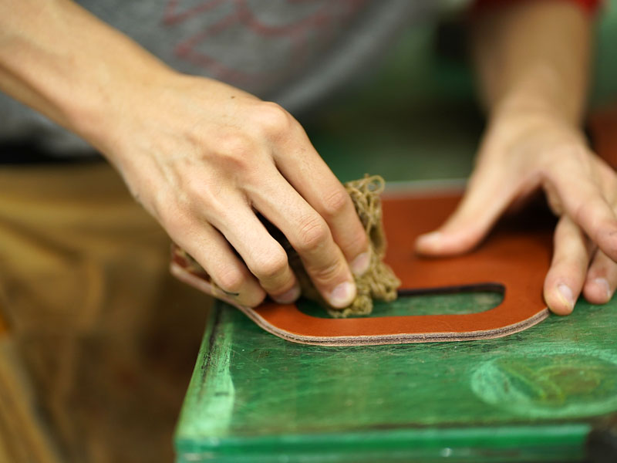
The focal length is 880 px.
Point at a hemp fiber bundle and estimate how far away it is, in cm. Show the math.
Position in the image: (377, 268)
Opposite edges: (212, 284), (385, 241)
Apparent size = √((385 - 212)² + (284 - 241)²) = 178 px
Physical size ≈ 10.6 cm
Distance = focal length · physical size / apparent size = 880 · 10.6 / 178 = 52.4 cm
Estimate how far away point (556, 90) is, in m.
0.69
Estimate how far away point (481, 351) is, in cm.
47.6
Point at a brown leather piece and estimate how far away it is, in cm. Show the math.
Position in the image: (438, 275)
Opposite edges: (182, 278), (549, 260)
Apparent size = √((549 - 182)² + (278 - 260)²) = 367 px
Physical size ≈ 22.8 cm
Distance = focal length · physical size / apparent size = 880 · 22.8 / 367 = 54.7 cm
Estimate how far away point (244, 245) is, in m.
0.48
